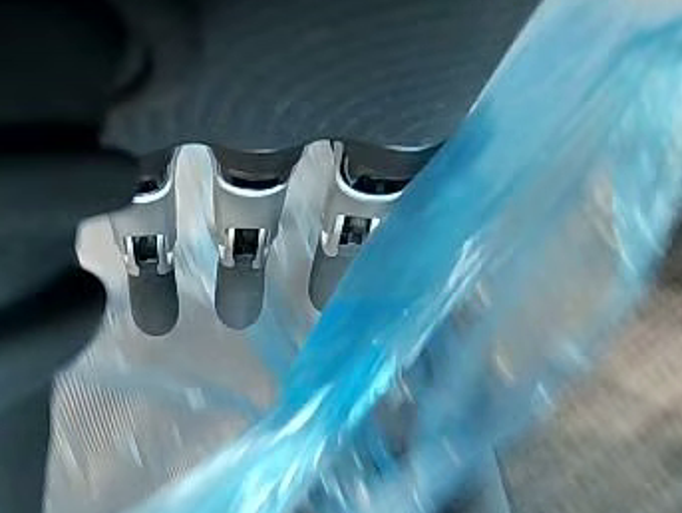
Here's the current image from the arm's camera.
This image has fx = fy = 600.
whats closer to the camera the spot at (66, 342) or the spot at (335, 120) The spot at (66, 342)
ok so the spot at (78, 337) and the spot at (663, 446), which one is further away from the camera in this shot The spot at (663, 446)
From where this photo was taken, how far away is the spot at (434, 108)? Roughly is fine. 9 cm
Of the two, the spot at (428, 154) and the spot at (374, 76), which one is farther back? The spot at (428, 154)
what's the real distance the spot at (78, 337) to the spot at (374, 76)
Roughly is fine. 5 cm
